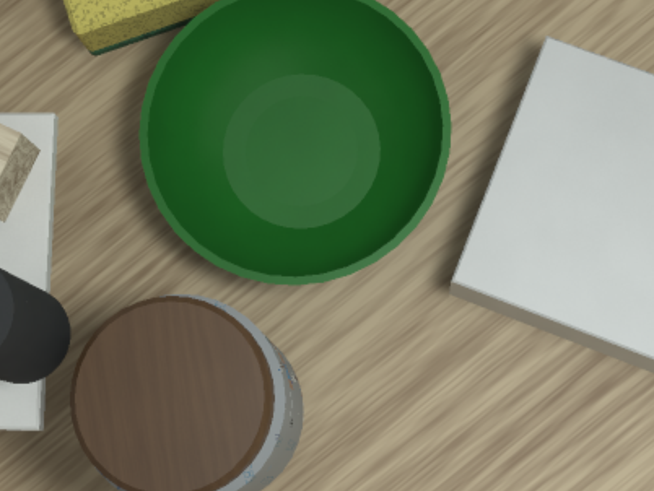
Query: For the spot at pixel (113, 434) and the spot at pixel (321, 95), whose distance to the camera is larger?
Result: spot at pixel (321, 95)
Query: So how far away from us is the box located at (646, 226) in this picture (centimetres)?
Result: 55.4
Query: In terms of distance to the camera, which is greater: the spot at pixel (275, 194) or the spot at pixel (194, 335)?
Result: spot at pixel (275, 194)
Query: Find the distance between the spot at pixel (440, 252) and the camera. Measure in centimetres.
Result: 59.6
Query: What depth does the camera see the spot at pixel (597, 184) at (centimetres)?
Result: 55.7
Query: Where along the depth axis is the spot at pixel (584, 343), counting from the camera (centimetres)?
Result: 57.9
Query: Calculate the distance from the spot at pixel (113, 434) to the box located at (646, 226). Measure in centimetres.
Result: 19.9
